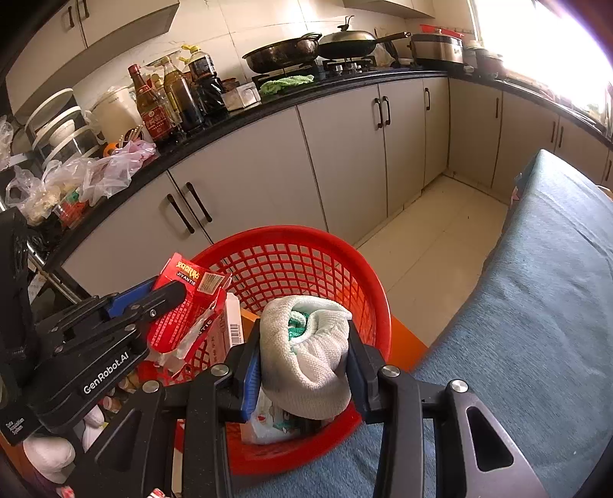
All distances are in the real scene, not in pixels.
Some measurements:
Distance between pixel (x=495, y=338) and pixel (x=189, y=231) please 642 mm
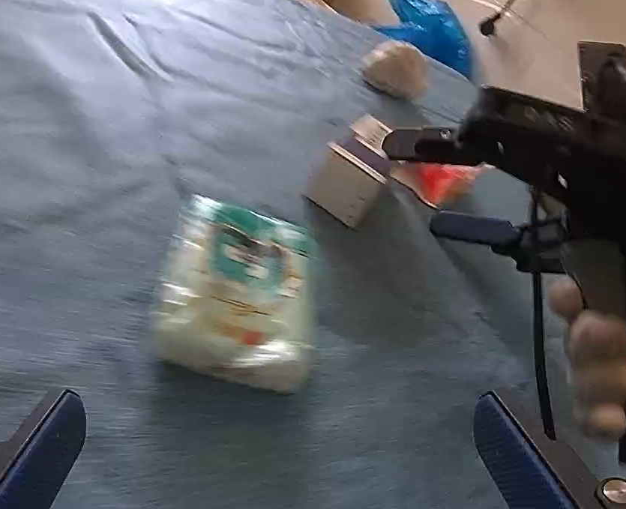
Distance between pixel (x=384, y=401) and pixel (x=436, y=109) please 408 mm
